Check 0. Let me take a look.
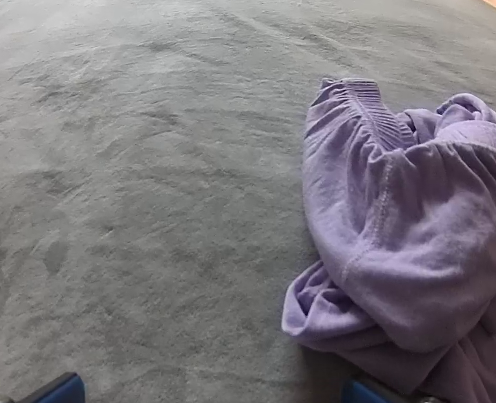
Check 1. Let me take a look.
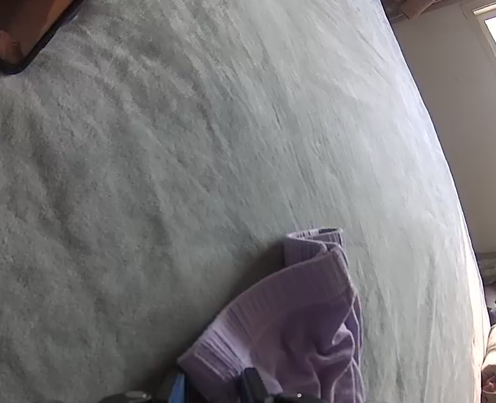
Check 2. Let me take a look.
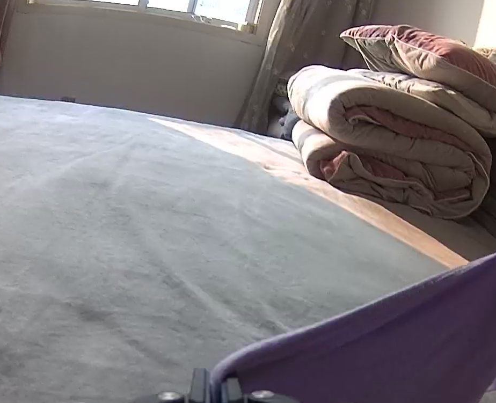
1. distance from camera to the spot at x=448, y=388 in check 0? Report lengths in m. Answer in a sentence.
From where the picture was taken, the spot at x=448, y=388 in check 0 is about 0.138 meters away.
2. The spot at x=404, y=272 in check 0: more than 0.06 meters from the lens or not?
yes
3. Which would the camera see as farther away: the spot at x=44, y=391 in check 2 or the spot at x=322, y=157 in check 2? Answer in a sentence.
Looking at the spot at x=44, y=391 in check 2 and the spot at x=322, y=157 in check 2, the one further back is the spot at x=322, y=157 in check 2.
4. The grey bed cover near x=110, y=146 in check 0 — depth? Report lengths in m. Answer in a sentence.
In camera coordinates, the grey bed cover near x=110, y=146 in check 0 has a depth of 0.254 meters.
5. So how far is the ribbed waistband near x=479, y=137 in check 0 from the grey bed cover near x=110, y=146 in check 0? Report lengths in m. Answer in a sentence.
The distance of the ribbed waistband near x=479, y=137 in check 0 from the grey bed cover near x=110, y=146 in check 0 is about 0.217 meters.
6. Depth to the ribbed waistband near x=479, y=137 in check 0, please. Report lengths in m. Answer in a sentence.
The picture puts the ribbed waistband near x=479, y=137 in check 0 at a depth of 0.167 meters.
